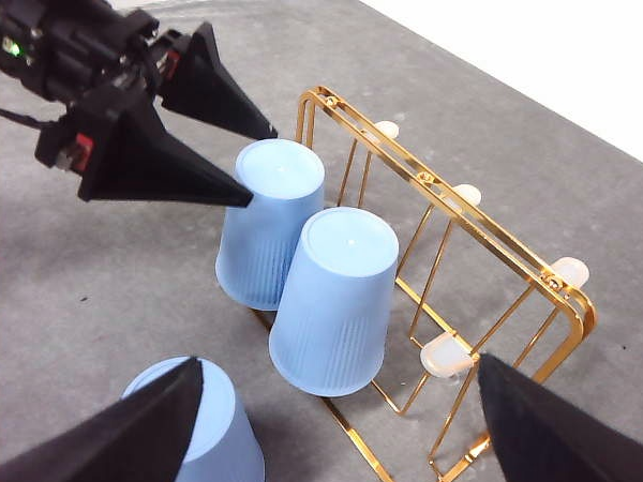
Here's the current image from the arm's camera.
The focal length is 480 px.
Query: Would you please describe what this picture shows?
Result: The picture shows three upside-down light blue cups, two of them at a gold-coloured wire rack on a grey surface, with a black robotic gripper reaching in from the upper left.
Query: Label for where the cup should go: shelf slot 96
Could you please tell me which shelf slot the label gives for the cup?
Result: Shelf slot 96
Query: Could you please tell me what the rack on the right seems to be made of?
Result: The rack seems to be made of gold-coloured metal wire.
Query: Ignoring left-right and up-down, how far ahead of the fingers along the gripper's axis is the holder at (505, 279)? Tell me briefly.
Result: Around 323 mm to go.
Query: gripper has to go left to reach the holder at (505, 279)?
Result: No
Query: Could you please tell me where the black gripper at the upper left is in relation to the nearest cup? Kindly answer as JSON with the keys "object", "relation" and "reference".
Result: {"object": "black gripper", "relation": "next to", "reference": "light blue cup"}
